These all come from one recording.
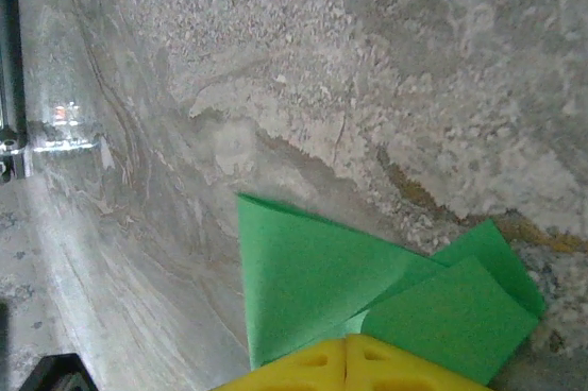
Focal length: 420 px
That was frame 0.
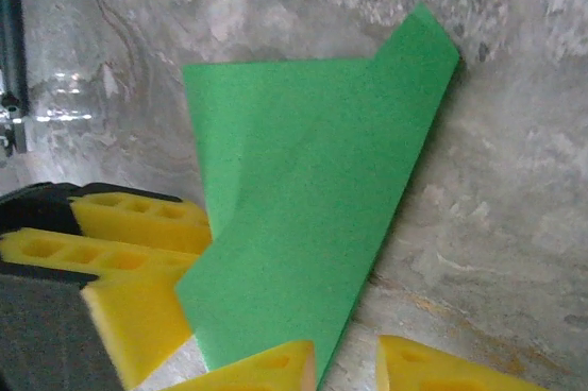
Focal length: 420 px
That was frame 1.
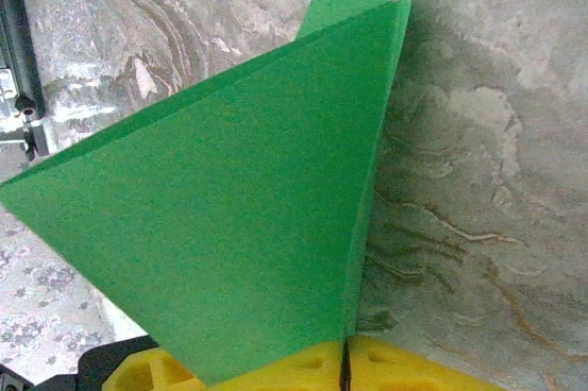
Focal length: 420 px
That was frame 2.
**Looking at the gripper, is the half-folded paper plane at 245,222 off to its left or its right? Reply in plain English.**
In the photo, the half-folded paper plane at 245,222 is found to the left of the gripper.

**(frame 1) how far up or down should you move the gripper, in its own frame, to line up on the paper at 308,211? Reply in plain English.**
According to the wrist camera, the paper at 308,211 sits relative to the claw's center line at 2.2cm up.

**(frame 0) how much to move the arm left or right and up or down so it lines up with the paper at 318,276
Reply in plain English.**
To point right at the paper at 318,276, I need to shift 0.6cm left and 1.4cm up.

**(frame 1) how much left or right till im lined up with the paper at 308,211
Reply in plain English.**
The side offset from the fingertips to the paper at 308,211 works out to 1.0cm left.

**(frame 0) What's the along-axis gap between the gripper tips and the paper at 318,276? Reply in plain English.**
Looking down the gripper's axis, the fingertips are behind the paper at 318,276 by 1.1cm.

